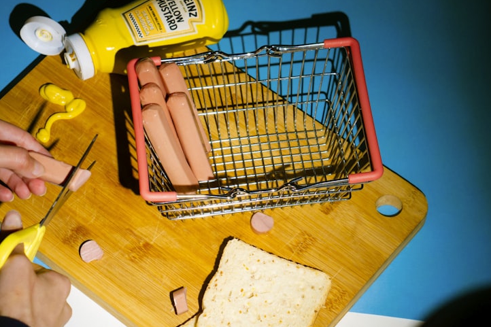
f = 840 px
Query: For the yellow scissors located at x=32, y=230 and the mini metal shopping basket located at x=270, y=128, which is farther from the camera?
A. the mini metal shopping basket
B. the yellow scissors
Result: A.
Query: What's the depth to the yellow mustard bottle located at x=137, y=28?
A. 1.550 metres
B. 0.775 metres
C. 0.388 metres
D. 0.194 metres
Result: B.
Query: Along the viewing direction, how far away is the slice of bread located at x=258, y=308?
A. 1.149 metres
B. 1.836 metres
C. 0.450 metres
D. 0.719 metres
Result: D.
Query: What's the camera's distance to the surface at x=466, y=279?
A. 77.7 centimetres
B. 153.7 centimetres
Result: A.
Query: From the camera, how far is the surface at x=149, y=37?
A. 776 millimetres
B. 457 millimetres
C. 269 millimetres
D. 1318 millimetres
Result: A.
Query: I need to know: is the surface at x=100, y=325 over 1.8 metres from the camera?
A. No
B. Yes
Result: A.
